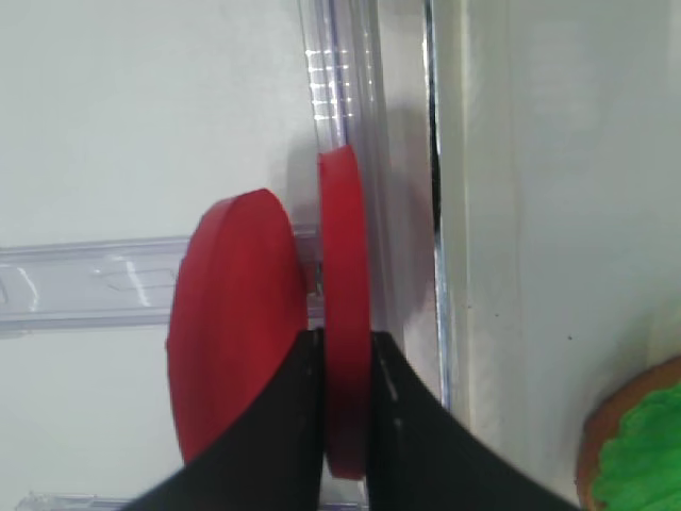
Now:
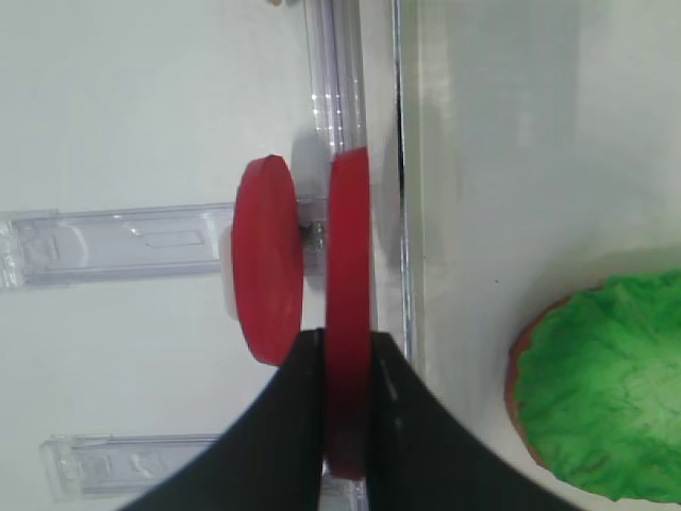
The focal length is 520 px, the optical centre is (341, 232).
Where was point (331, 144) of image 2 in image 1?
hidden
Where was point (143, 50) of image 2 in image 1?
[78, 36]
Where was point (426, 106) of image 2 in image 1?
[473, 103]
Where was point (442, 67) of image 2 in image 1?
[497, 45]
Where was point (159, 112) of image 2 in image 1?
[107, 119]
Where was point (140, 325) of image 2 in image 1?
[112, 380]
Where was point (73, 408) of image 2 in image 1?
[48, 467]
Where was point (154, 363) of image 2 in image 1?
[133, 423]
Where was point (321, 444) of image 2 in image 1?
on the gripper
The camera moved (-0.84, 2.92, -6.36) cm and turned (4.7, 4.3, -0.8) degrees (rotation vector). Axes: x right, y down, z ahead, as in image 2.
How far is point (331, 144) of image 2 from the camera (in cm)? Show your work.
In image 1: hidden, so can't triangulate
Depth by eye ≈ 23.1 cm
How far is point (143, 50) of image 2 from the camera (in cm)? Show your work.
In image 1: (78, 36)
Lens distortion: small
Without the rotation = (78, 36) rotated by (-4.7, -4.3, 0.8) degrees = (38, 72)
Parallax in x = 38 - 143 = -105 px
Pixels from centre = 38 - 341 = -303 px
Depth = (focal length * move right - pixels from centre * move ahead) / parallax = (520 * (-0.84) - (-303) * (-6.36)) / (-105) = (-436.8 - 1927.08) / (-105) = -2363.88 / (-105) = 22.5 cm
